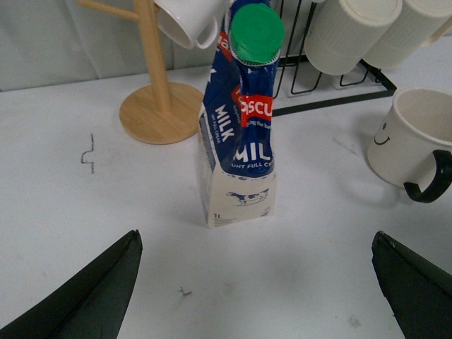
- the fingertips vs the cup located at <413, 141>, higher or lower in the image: lower
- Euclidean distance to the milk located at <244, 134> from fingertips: 98 millimeters
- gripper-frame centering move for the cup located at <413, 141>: right: 182 millimeters, down: 45 millimeters
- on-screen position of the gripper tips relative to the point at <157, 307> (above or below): above
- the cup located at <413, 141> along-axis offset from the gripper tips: 185 millimeters
